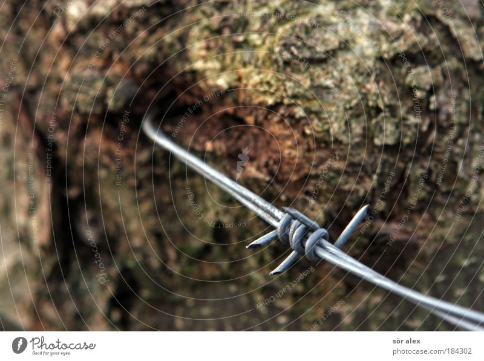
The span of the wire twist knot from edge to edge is 0.8 cm.
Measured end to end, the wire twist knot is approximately 1.2 cm.
